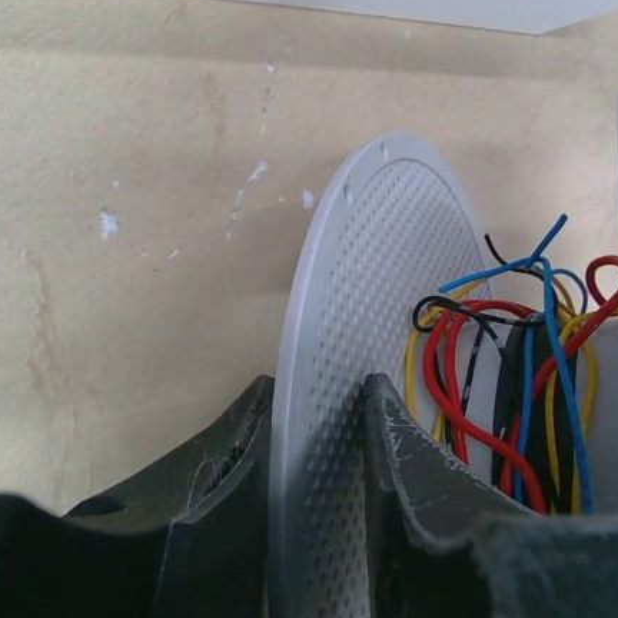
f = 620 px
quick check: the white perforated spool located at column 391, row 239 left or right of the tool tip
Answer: right
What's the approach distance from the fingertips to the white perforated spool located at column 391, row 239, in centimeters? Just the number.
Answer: 5
